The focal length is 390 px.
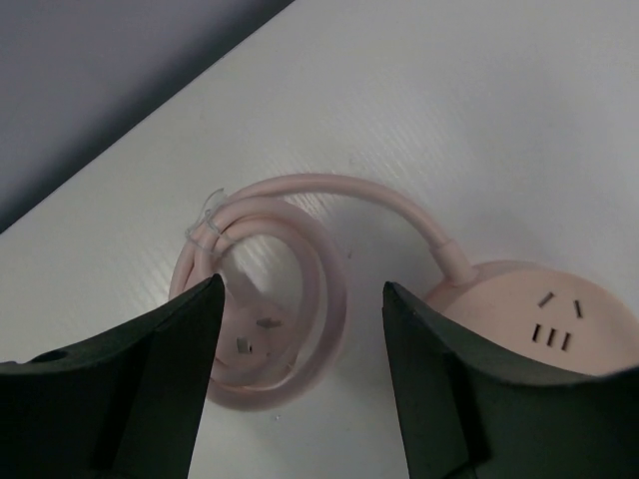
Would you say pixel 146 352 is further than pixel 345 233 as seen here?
No

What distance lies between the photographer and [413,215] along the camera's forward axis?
0.185 meters

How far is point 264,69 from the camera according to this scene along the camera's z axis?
18.9cm

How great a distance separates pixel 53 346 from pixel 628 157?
298mm

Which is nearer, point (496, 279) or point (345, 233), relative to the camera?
point (496, 279)

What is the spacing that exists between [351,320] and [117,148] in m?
0.145

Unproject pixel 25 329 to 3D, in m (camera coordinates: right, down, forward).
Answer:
(-0.151, 0.045, 0.199)

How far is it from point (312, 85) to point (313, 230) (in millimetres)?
71

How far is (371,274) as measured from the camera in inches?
7.48

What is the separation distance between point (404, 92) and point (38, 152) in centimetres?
18.0

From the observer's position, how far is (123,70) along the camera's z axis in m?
0.181

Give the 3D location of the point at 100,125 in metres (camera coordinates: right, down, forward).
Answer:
(-0.111, -0.059, 0.197)

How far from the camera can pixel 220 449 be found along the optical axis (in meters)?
0.197

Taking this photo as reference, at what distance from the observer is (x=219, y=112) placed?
191 mm

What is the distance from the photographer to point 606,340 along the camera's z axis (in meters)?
0.162

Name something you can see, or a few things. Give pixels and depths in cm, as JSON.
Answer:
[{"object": "round pink power strip", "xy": [544, 317], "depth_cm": 16.4}]

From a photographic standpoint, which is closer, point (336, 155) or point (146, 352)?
point (146, 352)

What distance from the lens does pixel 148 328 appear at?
9.3cm
